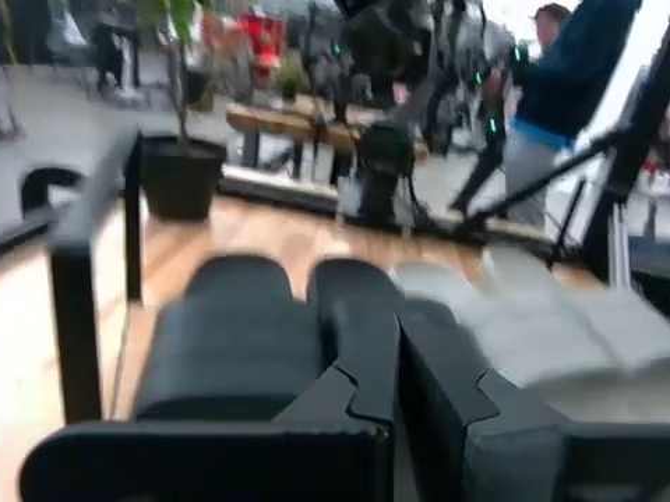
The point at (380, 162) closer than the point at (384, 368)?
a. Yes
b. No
b
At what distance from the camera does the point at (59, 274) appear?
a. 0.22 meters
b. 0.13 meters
b
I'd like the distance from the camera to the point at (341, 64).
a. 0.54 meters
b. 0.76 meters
a
